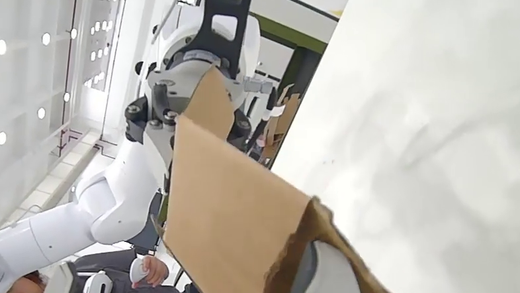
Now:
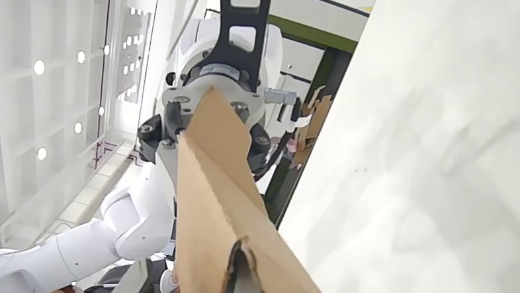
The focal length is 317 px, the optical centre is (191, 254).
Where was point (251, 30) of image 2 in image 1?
[233, 20]
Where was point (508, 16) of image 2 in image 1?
[466, 24]
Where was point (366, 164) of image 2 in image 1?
[335, 156]
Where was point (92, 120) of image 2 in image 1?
[56, 106]
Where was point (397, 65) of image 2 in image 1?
[365, 65]
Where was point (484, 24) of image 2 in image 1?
[445, 30]
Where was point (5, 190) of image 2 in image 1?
out of view
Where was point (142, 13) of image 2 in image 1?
out of view
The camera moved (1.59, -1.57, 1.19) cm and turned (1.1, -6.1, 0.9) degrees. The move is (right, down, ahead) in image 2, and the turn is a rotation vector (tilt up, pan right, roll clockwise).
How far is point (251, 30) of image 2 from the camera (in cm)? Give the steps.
Same point in image 1: (233, 20)
Lens distortion: too large to triangulate
Depth ≈ 22.9 cm
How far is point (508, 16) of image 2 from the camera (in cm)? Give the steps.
Same point in image 1: (466, 24)
Lens distortion: too large to triangulate
Depth ≈ 22.2 cm
